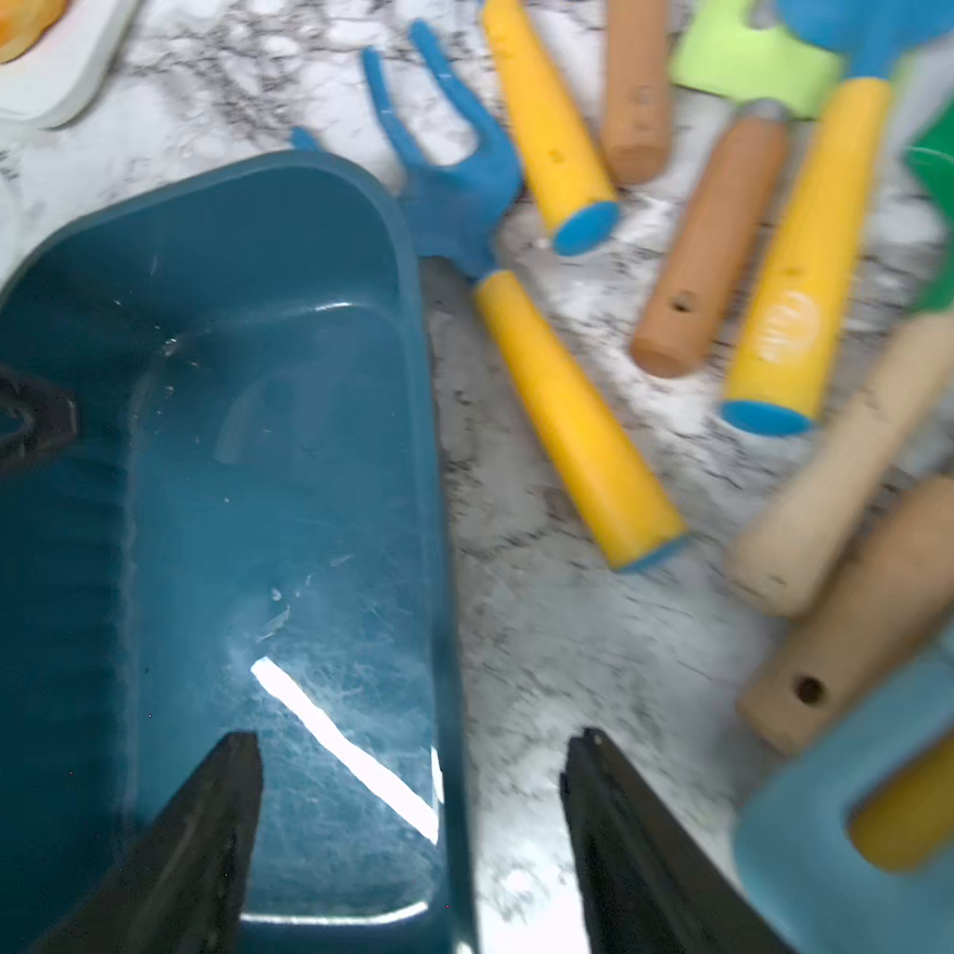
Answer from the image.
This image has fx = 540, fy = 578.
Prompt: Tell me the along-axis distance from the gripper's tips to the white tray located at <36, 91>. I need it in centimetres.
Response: 31.8 centimetres

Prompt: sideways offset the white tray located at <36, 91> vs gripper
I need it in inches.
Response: Left 9.0 inches

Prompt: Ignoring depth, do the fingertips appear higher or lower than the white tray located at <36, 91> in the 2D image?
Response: Lower

